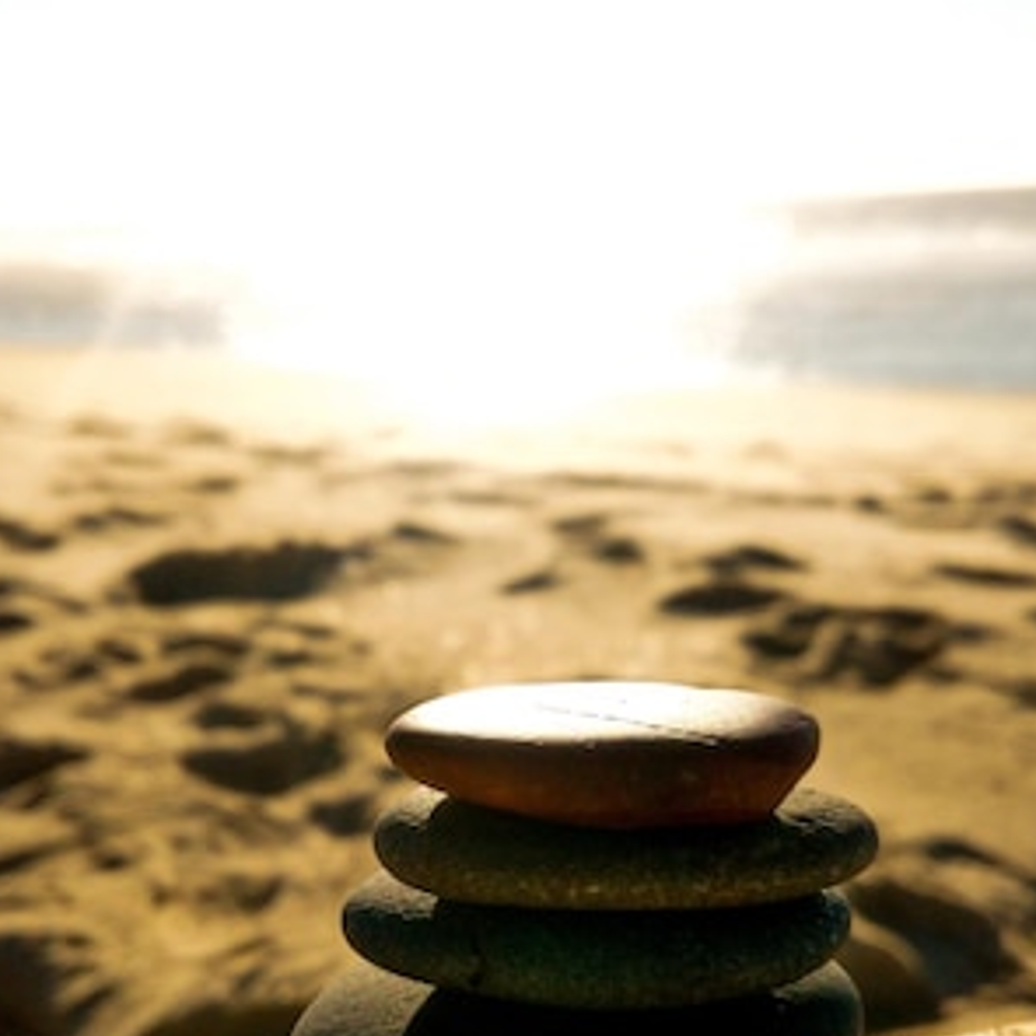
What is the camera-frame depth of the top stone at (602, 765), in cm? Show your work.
Edge pixels: (387, 755), (818, 755)
Actual size across the view ≈ 5.4 cm
Apparent size = 818 − 387 = 431 px
Focal length ≈ 1590 px
Depth = focal length × actual size / apparent size = 1590 × 5.4 / 431 = 19.9 cm
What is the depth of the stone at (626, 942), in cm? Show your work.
Edge pixels: (342, 929), (843, 948)
Actual size across the view ≈ 6.2 cm
Apparent size = √((843 − 342)² + (948 − 929)²) = 501 px
Depth = focal length × actual size / apparent size = 1590 × 6.2 / 501 = 19.7 cm
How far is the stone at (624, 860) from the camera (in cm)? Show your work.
Edge pixels: (373, 851), (877, 851)
Actual size across the view ≈ 6.3 cm
Apparent size = 877 − 373 = 504 px
Depth = focal length × actual size / apparent size = 1590 × 6.3 / 504 = 19.9 cm
